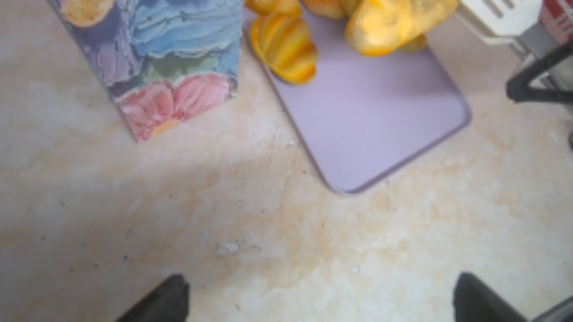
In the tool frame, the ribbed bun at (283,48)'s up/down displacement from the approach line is three centimetres up.
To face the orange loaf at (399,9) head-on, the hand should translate seven centimetres right and seven centimetres up.
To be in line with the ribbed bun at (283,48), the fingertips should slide four centimetres left.
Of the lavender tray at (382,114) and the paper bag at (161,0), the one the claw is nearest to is the paper bag.
